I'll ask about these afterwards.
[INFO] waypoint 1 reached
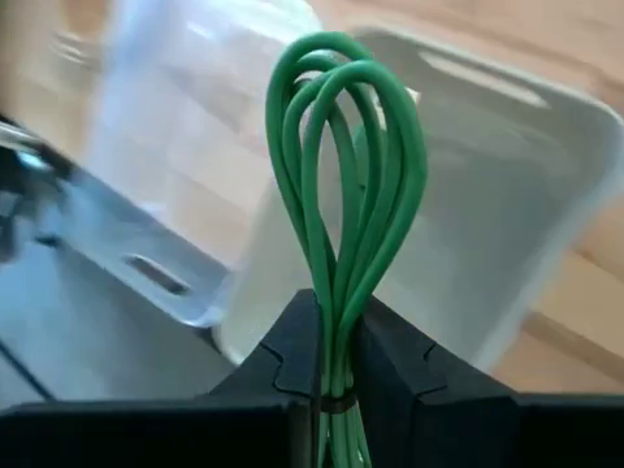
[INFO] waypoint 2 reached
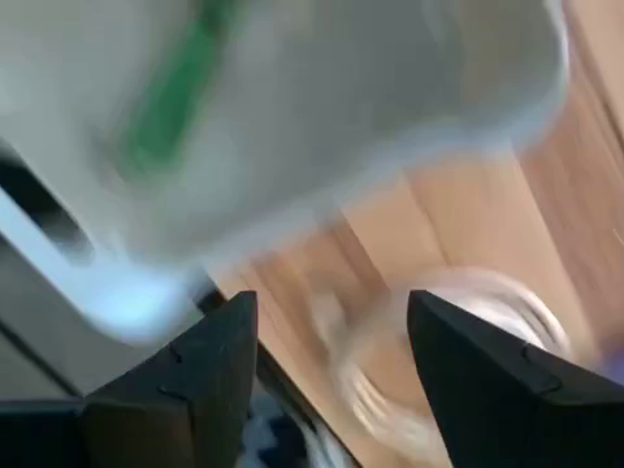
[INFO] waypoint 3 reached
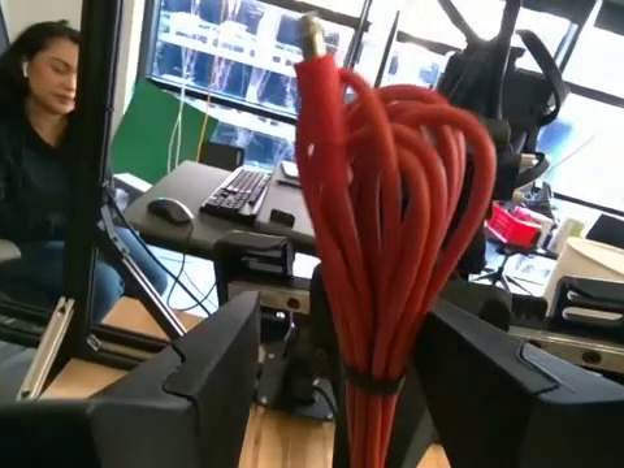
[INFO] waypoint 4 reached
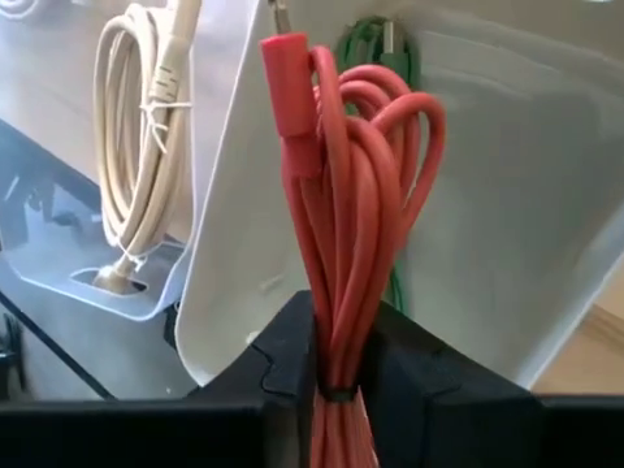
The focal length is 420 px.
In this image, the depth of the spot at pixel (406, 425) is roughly 6.9 centimeters.
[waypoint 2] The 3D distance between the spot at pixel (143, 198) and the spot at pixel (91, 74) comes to 6.3 centimeters.
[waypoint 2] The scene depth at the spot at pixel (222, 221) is 19.2 centimeters.
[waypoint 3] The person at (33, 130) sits 114.7 centimeters from the camera.
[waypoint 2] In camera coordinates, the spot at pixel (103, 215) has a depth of 19.5 centimeters.
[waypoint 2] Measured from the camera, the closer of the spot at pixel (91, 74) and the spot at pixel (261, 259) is the spot at pixel (91, 74).
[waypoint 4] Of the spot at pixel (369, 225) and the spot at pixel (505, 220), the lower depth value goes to the spot at pixel (369, 225).
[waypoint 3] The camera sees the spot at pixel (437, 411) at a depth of 8.9 centimeters.
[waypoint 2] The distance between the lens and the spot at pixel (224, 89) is 20.0 centimeters.
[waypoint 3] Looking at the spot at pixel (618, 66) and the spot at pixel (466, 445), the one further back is the spot at pixel (618, 66).
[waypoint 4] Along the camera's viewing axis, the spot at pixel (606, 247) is 18.1 centimeters out.
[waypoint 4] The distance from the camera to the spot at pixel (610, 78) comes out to 16.8 centimeters.
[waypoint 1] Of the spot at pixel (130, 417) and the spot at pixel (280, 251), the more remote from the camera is the spot at pixel (280, 251).
